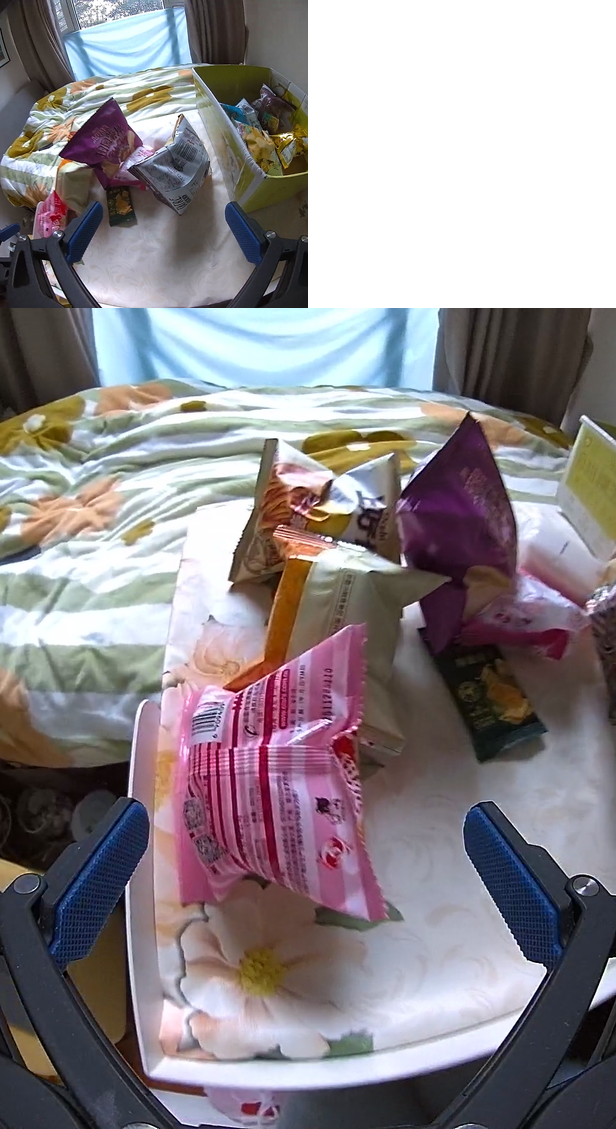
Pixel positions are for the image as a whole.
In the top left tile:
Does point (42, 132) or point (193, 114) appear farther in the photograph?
point (42, 132)

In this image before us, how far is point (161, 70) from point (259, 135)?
1.021m

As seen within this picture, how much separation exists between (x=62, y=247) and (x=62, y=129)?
99.3 centimetres

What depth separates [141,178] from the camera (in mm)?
171

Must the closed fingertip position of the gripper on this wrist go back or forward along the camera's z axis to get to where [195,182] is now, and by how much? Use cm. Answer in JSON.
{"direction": "forward", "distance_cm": 4.5}

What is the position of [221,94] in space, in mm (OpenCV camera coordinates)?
(173, -157, 326)

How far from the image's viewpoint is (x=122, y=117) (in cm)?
25.4

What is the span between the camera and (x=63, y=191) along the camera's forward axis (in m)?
0.217

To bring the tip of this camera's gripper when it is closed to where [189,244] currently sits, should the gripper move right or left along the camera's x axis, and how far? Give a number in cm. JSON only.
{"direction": "right", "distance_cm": 4.3}

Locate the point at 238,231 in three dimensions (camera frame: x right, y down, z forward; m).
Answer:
(0.058, 0.054, 0.078)

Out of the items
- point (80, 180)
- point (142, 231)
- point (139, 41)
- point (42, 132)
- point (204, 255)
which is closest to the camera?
point (204, 255)

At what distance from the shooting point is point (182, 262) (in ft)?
0.546

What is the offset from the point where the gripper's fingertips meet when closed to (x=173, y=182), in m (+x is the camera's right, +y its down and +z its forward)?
(0.013, -0.010, 0.038)

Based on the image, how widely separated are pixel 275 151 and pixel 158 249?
0.237m

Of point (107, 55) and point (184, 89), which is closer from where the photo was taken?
point (184, 89)

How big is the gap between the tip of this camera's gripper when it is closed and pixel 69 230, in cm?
8.5

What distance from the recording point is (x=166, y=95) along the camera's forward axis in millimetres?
757

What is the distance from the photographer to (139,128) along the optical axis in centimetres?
37.3

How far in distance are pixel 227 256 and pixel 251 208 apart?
8.2cm

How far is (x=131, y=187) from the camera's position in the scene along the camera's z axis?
0.264 meters

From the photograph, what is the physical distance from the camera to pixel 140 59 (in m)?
1.258

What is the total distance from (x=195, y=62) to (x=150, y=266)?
154.9 centimetres

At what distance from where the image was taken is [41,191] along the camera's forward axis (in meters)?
0.573

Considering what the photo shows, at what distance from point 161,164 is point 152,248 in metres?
0.138

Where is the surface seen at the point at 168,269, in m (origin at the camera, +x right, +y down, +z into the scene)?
(0.020, 0.172, 0.163)

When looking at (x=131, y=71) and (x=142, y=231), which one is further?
(x=131, y=71)

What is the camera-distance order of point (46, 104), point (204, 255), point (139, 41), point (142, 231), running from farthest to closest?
point (139, 41) → point (46, 104) → point (142, 231) → point (204, 255)
